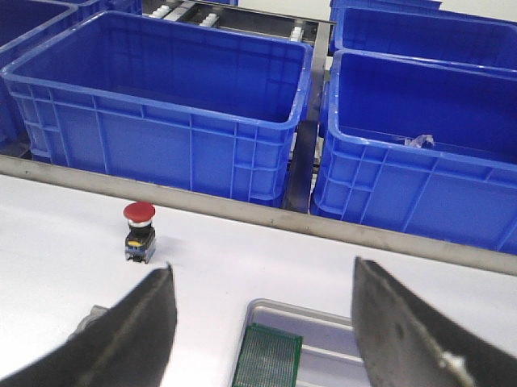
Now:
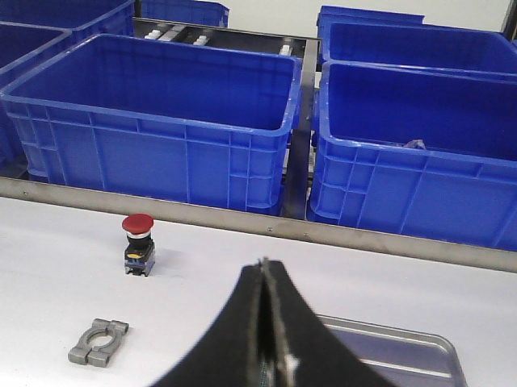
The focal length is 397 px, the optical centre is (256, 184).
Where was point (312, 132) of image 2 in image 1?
[319, 123]
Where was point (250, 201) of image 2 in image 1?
[253, 193]
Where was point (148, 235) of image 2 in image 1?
[149, 224]
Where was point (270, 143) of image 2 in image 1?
[276, 136]
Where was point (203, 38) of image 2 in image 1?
[213, 16]
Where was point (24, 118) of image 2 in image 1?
[27, 98]
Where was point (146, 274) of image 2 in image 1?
[146, 261]
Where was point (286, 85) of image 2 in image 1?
[296, 72]
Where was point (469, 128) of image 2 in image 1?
[481, 125]
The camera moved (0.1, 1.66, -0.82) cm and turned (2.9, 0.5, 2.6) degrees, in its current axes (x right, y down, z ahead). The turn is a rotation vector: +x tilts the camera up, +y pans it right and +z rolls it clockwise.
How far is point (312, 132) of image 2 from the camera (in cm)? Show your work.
Same point in image 1: (319, 123)
Lens distortion: small
Without the rotation = (319, 123) rotated by (-2.9, -0.5, -2.6) degrees = (313, 141)
Parallax in y = 141 − 132 = 9 px, too small to triangulate
Depth ≈ 83.2 cm
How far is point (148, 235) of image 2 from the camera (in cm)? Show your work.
Same point in image 1: (149, 224)
Lens distortion: small
Without the rotation = (149, 224) rotated by (-2.9, -0.5, -2.6) degrees = (147, 249)
Parallax in y = 249 − 235 = 14 px
Pixels from centre = 249 − 184 = 65 px
Depth = (focal length × move down − pixels from centre × move ahead) ÷ parallax = (397 × 1.66 − 65 × (-0.82)) ÷ 14 = (659.02 − (-53.3)) ÷ 14 = 712.32 ÷ 14 = 50.9 cm
